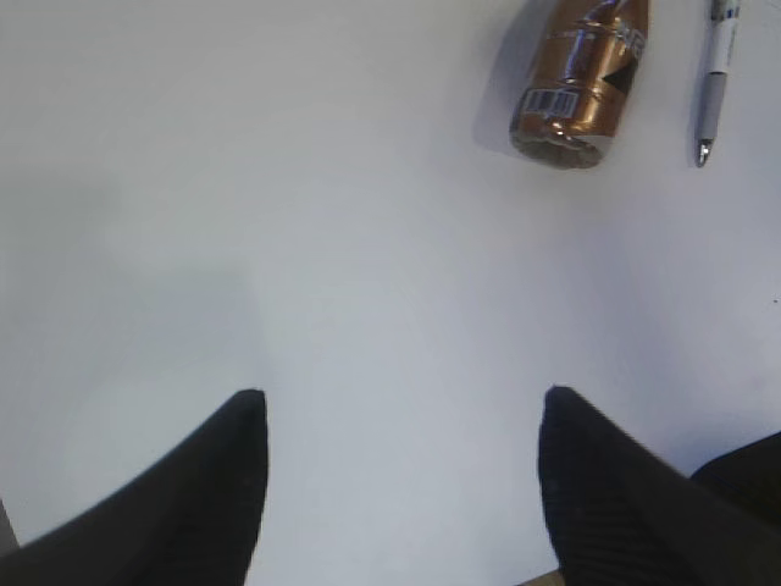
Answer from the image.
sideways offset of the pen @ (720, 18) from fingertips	19.0 cm to the right.
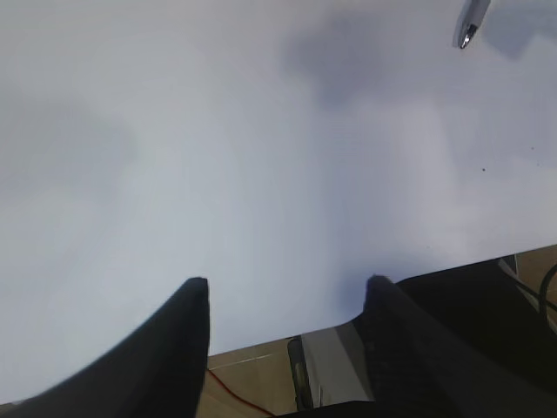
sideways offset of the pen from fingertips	13.5 cm to the right.
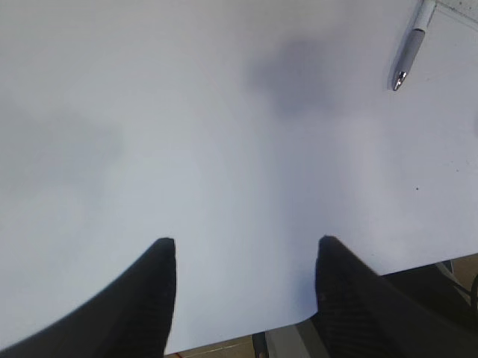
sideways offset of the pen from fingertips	14.9 cm to the right.
